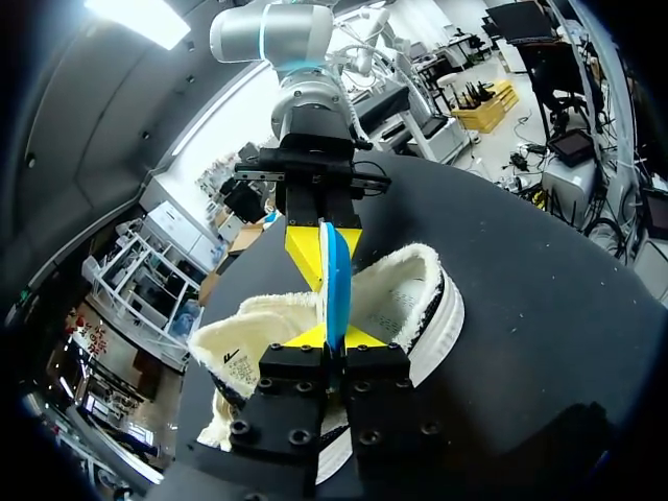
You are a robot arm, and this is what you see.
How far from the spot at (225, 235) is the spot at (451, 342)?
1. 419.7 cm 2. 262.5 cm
1. 419.7 cm
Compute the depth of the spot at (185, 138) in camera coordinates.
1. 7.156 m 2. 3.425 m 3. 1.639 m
2. 3.425 m
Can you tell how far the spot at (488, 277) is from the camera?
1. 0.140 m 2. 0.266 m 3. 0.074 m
1. 0.140 m
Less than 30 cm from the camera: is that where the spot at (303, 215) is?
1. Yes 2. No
1. Yes
